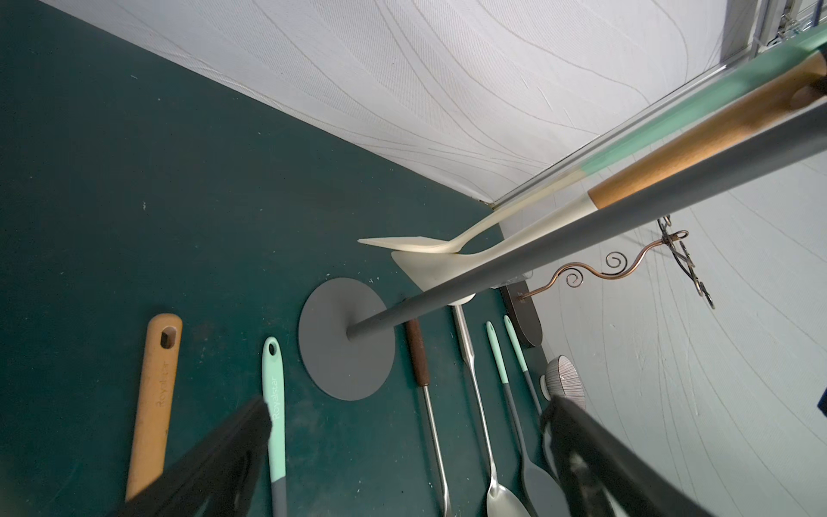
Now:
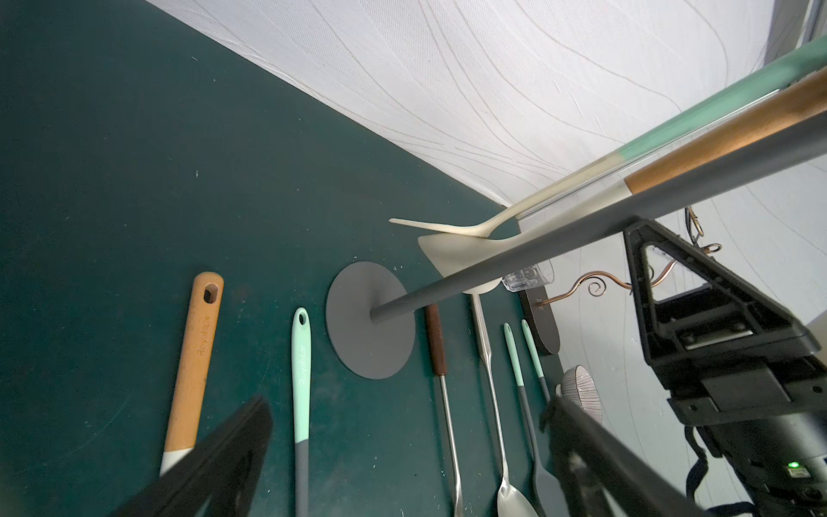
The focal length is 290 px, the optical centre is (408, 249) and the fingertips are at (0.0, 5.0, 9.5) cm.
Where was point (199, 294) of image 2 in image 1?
[154, 340]
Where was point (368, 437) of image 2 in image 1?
[350, 461]
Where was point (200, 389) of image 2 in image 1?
[162, 444]
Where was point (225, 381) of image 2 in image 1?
[189, 429]
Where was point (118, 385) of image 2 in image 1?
[64, 454]
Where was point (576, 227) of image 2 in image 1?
[544, 243]
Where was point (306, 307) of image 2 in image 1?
[276, 336]
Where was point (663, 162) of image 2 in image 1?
[625, 175]
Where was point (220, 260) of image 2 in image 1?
[176, 297]
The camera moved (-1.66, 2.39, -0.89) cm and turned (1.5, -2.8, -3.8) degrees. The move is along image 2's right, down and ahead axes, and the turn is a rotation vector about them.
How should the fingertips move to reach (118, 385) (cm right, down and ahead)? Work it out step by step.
In image 1: (64, 454)
Lens distortion: small, but non-square pixels can throw off triangulation
Estimated depth: about 20.0 cm
Right of the camera: about -20.0 cm
Down from the camera: about 8.9 cm
From the fingertips = (right, down, depth) - fingertips = (-20.0, 8.9, 20.0) - (0.0, 5.0, 9.5) = (-20.0, 3.9, 10.5) cm
If I closed now, would that point be between the fingertips? no
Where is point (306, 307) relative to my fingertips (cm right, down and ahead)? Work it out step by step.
In image 1: (276, 336)
Lens distortion: small, but non-square pixels can throw off triangulation
Estimated depth: about 31.2 cm
Right of the camera: about -11.0 cm
Down from the camera: about 5.9 cm
From the fingertips = (right, down, depth) - fingertips = (-11.0, 5.9, 31.2) - (0.0, 5.0, 9.5) = (-11.0, 0.9, 21.7) cm
If I closed now, would that point be between the fingertips? no
